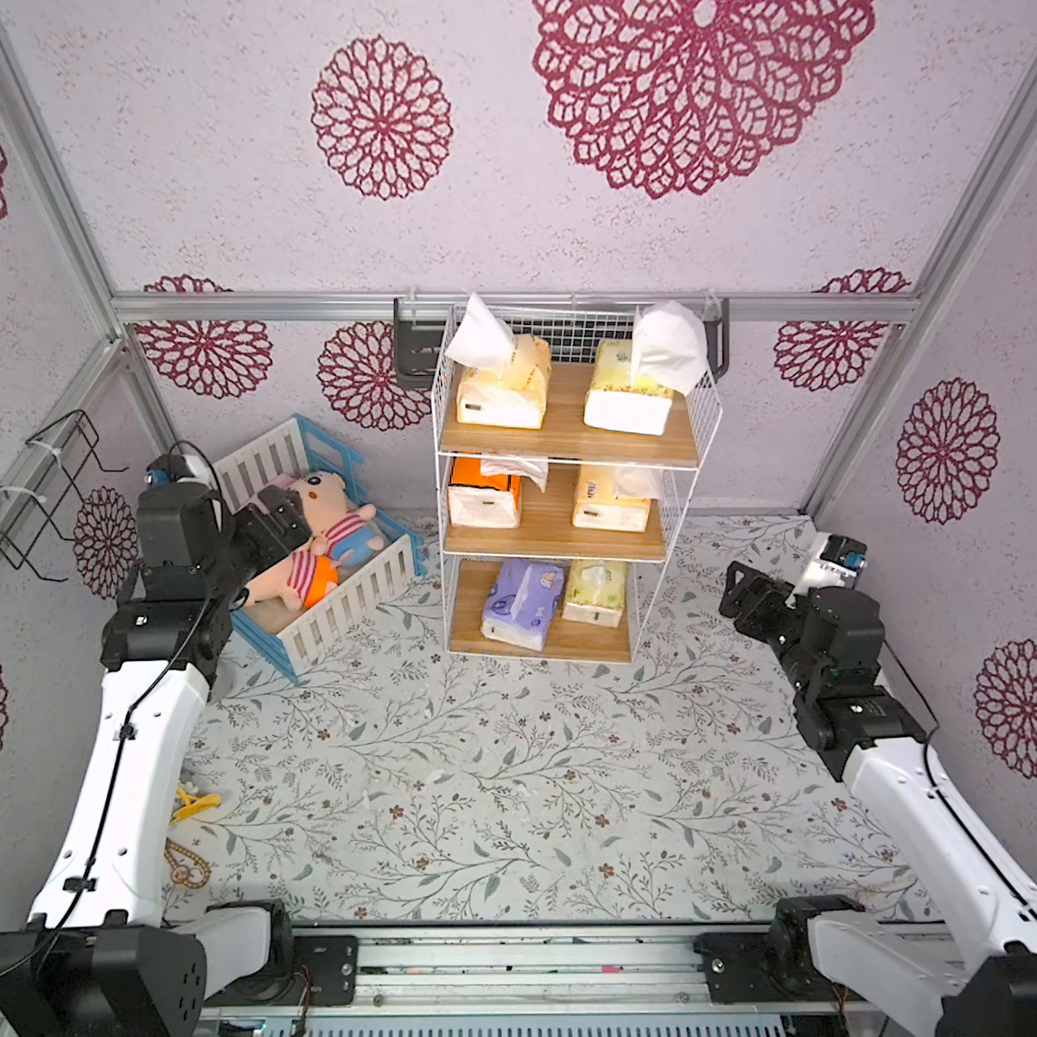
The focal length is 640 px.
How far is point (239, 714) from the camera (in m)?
0.976
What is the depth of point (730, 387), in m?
1.092
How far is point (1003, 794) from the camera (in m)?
0.838
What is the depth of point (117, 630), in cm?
50.0
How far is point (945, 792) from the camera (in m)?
0.505
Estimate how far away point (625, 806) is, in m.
0.884
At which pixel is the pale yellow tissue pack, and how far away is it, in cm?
(619, 498), 83.7 cm
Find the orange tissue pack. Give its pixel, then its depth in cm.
(484, 492), 83.1 cm
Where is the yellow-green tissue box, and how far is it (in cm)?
(635, 381), 71.7 cm
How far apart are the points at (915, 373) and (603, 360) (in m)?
0.594
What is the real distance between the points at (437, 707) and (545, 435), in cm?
45.5
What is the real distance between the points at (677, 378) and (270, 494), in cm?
45.7
